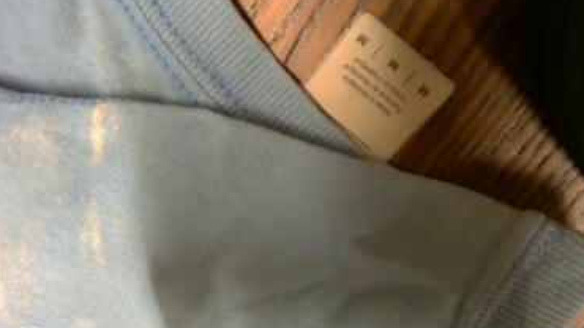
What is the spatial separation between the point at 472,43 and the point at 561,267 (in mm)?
53

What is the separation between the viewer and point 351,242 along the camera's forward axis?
0.411ft

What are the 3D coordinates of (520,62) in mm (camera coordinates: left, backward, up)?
(-48, -108, 21)

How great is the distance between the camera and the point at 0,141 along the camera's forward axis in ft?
0.44

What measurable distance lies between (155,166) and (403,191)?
0.200 feet

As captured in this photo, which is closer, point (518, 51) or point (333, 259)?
point (518, 51)

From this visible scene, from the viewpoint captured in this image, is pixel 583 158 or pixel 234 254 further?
pixel 234 254

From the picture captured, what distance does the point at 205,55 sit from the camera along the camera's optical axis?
0.12 metres

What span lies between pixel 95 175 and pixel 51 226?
0.070 feet

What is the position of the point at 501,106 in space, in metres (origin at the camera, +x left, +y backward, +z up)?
(-0.045, -0.111, 0.012)

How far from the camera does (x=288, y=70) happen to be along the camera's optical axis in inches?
4.61

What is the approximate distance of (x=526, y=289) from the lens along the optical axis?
11.2 cm

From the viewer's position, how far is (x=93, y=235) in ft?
0.45

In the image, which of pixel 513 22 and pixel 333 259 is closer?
pixel 513 22

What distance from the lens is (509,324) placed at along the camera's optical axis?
0.12 meters

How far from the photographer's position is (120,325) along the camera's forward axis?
14.5 cm

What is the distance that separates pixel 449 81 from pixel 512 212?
33 mm

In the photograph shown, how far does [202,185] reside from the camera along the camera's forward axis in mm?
127

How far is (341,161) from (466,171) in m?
0.03

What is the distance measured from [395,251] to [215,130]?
5.1 centimetres

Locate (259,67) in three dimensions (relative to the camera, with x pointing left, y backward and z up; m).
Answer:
(0.007, -0.117, 0.022)
